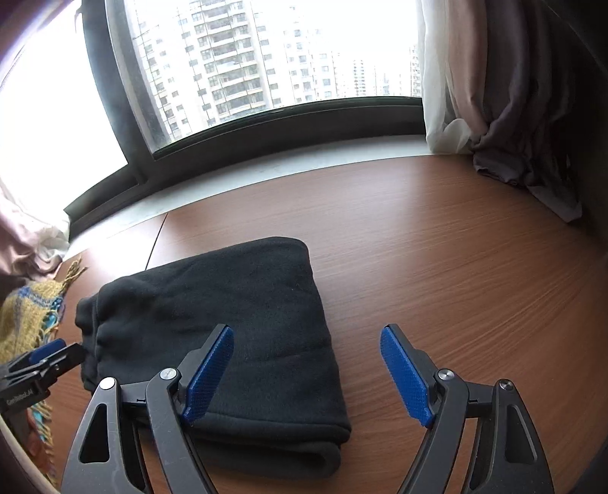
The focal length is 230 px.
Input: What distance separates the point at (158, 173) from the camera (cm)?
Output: about 45.3 cm
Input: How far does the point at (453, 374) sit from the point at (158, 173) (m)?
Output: about 0.619 m
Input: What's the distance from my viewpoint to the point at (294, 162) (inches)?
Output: about 17.6 in
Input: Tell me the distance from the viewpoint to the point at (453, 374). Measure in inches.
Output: about 2.7 in
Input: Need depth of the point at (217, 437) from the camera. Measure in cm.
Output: about 10.6 cm
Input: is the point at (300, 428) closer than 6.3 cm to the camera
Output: nope
